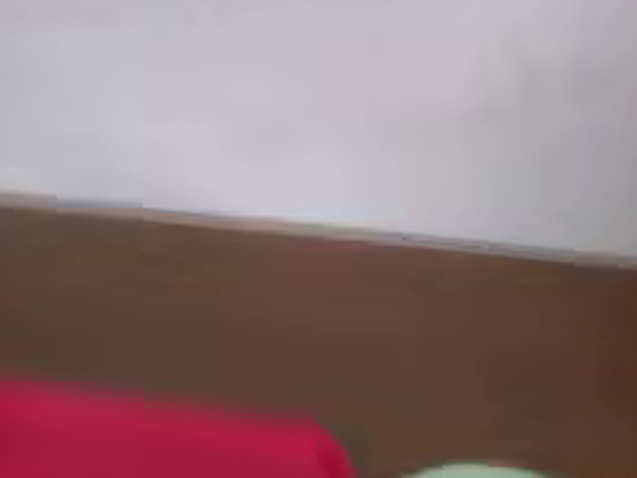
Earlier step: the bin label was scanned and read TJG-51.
How far do you reckon the white wall at (260, 12) is from pixel (300, 222)?

Around 22.1 cm.

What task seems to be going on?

The task isn't clear from this blurry view, as no action can be seen.

From where this photo was taken, how far away is the white wall at (260, 12)?

74.9 cm, roughly.

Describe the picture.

A blurry view shows a pale surface above a brown one, with part of a bright red-pink object at the lower left and the edge of a pale green rounded object at the bottom.

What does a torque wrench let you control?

How tightly a fastener is turned

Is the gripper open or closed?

No gripper can be made out in the photo, so its state can't be told.

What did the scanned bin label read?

TJG-51

